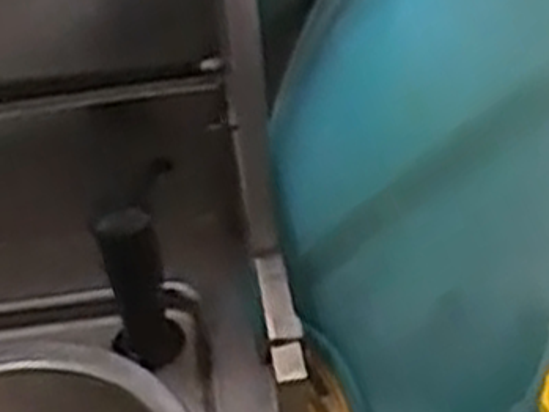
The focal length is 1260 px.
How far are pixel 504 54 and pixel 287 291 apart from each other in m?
0.172

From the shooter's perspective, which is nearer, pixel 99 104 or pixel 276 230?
pixel 276 230

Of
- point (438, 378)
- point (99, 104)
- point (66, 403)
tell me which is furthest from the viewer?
point (99, 104)

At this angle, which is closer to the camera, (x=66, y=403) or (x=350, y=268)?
(x=350, y=268)

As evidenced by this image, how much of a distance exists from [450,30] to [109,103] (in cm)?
25.4

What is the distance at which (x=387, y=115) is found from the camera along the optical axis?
2.111 feet

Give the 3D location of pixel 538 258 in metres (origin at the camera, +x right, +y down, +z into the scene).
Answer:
(0.107, 0.021, 0.514)

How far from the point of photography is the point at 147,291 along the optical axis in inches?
32.20

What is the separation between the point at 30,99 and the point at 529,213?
361mm

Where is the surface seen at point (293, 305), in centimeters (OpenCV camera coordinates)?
(1.0, 5.2, 65.7)

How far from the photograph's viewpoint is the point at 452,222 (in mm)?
563

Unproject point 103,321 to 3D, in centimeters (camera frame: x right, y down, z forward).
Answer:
(-11.2, 7.5, 82.9)

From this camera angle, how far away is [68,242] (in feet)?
2.713

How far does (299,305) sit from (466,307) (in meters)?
0.142

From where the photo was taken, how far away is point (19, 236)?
837 millimetres

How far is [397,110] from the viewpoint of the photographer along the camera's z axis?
0.639 m

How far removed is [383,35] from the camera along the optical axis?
67.0 centimetres

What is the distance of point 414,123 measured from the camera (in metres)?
0.620

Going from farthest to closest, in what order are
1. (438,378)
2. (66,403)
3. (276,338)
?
(66,403) → (276,338) → (438,378)

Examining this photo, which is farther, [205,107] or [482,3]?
[205,107]

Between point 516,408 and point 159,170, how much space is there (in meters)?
0.341

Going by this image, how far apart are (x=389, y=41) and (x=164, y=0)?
32.6 centimetres

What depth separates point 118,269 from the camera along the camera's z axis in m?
0.805
